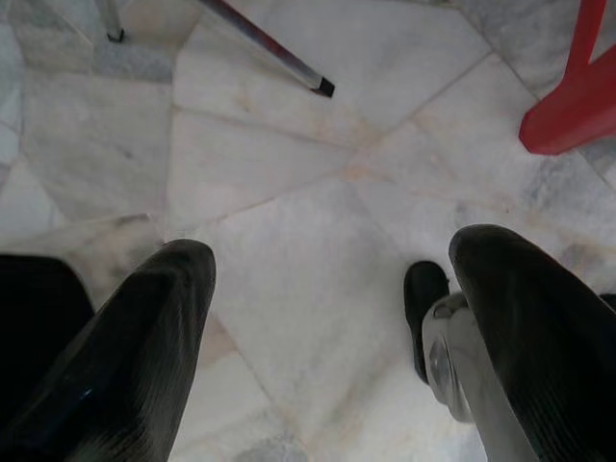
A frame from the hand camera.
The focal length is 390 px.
I'd like the distance from the camera to the floor at pixel (290, 163). No need to be exact. Write numbers in words.
Answer:
sixty-seven centimetres
how far away is the point at (147, 163) from the camera in this shot
No need to be exact. Write numbers in words.
Answer:
seventy-one centimetres
What's the camera's distance to the point at (578, 294)? No need to be exact. Write numbers in words.
Answer:
seven centimetres
Which is at less depth: the point at (445, 154) or the point at (38, 145)?
Answer:
the point at (445, 154)
